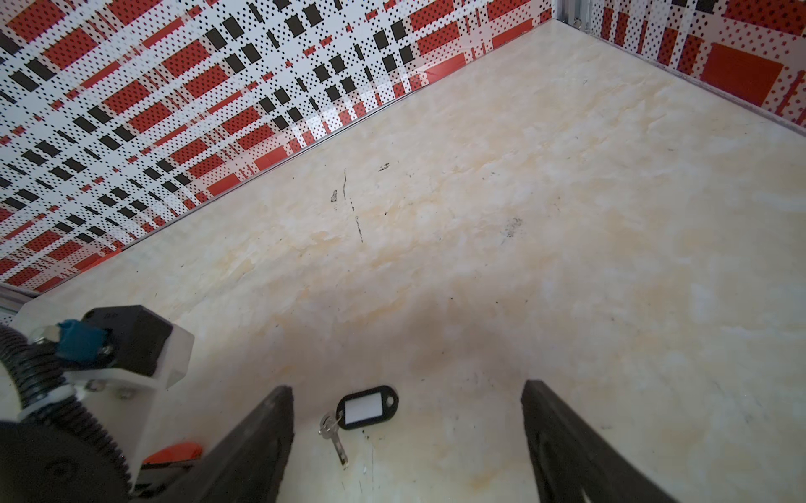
Suppose the image is rotated 180 degrees. Which of the small silver key at pixel (328, 425) or the red segment at pixel (743, 74) would end up nearer the bottom edge?
the red segment
A tray lid slides in from the camera's right side. Which is hidden last: the small silver key at pixel (328, 425) or the red segment at pixel (743, 74)?
the small silver key
If the image is split into two equal columns numbered 0 and 1 from the left, which holds the red segment at pixel (743, 74), column 0 or column 1?
column 1
